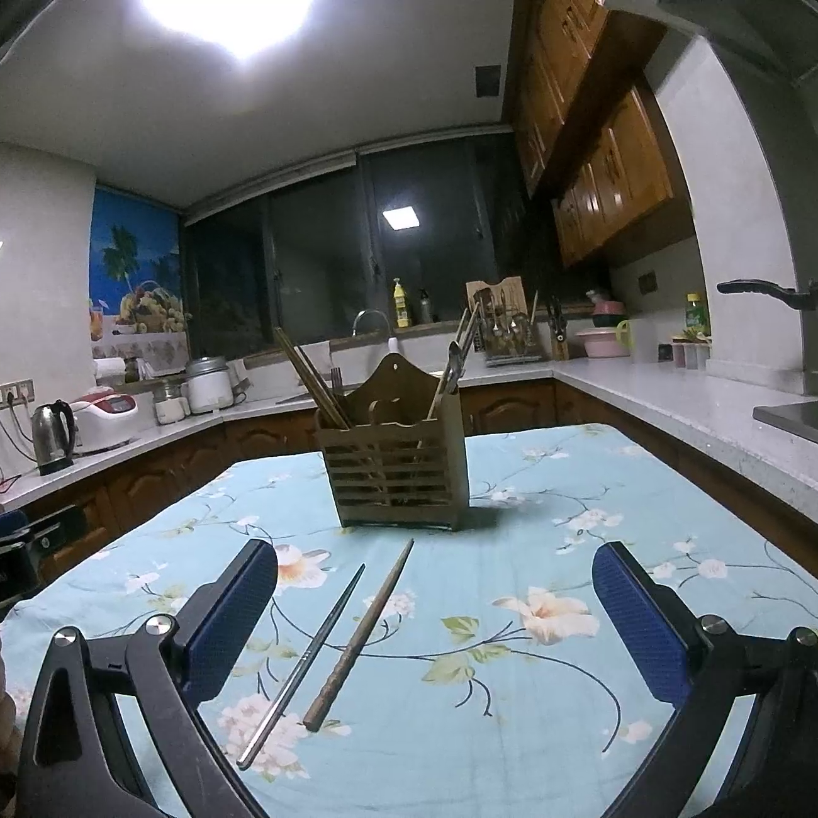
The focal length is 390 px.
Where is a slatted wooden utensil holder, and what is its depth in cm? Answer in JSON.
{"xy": [397, 467], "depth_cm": 39.7}
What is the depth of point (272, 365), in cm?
210.1
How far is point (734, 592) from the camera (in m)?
0.20
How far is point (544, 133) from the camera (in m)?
1.22
